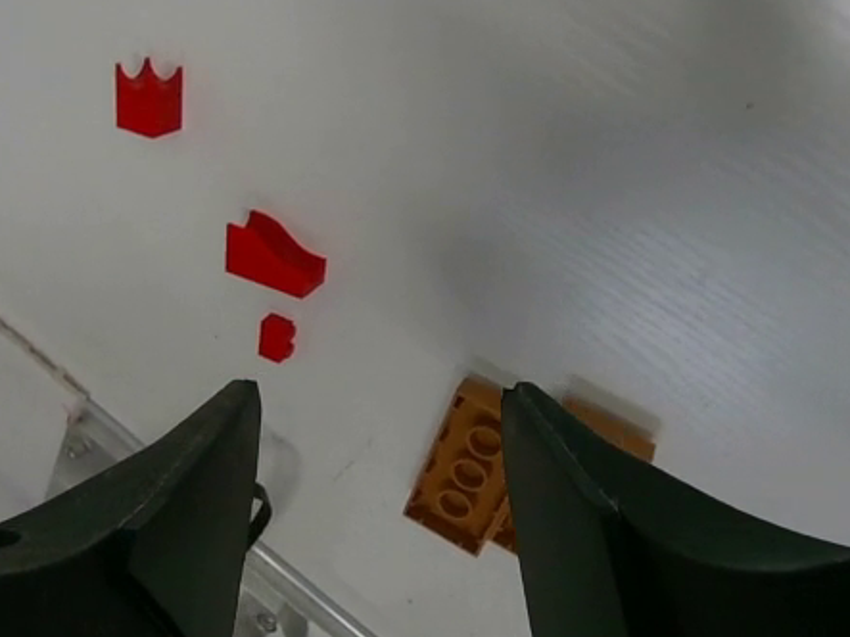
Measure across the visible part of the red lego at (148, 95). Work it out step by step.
Physical size ≈ 2.7 cm
Endpoints: (148, 58), (148, 137)
Size in the image = 137 − 58 = 79 px
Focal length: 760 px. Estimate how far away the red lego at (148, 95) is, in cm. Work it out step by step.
Distance = focal length × physical size ÷ size in the image = 760 × 2.7 ÷ 79 = 26.0 cm
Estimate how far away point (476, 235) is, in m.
0.235
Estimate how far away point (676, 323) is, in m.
0.220
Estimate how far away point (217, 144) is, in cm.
26.4
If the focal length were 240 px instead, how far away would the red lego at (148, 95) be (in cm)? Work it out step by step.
Distance = focal length × physical size ÷ size in the image = 240 × 2.7 ÷ 79 = 8.2 cm
